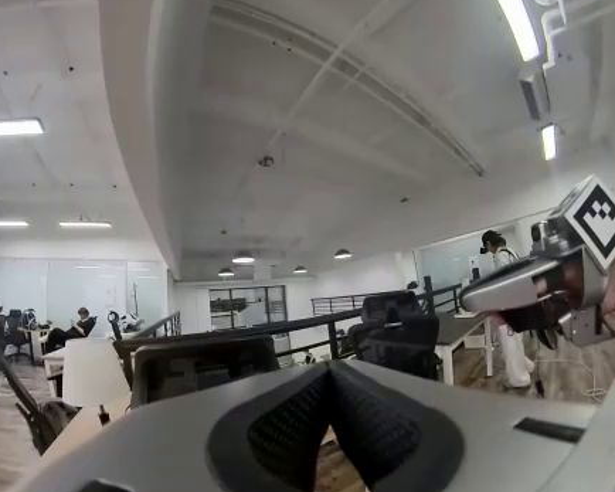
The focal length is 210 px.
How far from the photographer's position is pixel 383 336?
106.7cm

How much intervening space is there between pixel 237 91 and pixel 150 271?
4.259 meters

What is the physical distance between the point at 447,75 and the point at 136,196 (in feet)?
11.192

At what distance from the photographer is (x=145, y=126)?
95.7 centimetres

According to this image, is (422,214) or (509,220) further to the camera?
(422,214)

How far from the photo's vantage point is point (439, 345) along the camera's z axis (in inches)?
48.13

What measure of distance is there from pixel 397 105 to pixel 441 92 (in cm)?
58.3

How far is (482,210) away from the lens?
155.74 inches

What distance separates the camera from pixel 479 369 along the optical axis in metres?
1.840

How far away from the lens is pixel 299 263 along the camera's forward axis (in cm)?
654.2

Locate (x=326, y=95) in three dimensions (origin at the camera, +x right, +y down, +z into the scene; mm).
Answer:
(215, -1838, 2320)

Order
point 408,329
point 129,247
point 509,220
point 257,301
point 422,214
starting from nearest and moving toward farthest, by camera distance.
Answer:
point 408,329, point 509,220, point 129,247, point 422,214, point 257,301

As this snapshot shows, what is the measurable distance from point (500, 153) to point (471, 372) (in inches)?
155.91

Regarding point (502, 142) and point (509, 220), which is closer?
point (502, 142)

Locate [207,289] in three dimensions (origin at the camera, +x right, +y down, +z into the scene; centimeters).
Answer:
(-286.3, 123.1, 574.4)

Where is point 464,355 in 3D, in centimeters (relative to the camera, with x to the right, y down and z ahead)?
(220.8, 153.1, 236.8)

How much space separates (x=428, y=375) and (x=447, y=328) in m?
0.776

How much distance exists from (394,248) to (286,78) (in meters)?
4.788

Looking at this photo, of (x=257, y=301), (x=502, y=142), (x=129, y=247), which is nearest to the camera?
(x=502, y=142)

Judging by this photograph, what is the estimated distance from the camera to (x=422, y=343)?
3.320 feet

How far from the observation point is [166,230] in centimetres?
248.1

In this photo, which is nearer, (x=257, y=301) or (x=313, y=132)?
(x=313, y=132)

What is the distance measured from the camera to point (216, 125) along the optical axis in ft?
8.373
